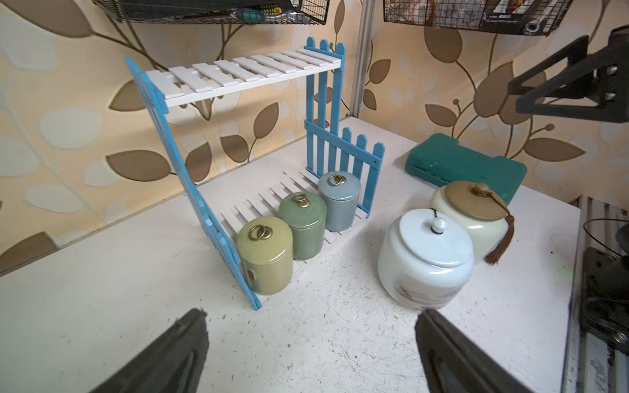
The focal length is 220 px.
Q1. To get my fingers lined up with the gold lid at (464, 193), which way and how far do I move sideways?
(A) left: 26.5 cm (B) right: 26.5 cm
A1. (B)

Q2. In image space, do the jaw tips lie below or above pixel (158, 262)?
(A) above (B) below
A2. (B)

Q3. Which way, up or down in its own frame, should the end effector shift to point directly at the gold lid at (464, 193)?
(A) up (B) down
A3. (B)

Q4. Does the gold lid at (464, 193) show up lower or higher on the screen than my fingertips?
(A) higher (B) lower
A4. (A)

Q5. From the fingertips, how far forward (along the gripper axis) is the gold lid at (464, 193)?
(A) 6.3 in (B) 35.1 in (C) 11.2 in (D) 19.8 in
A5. (C)

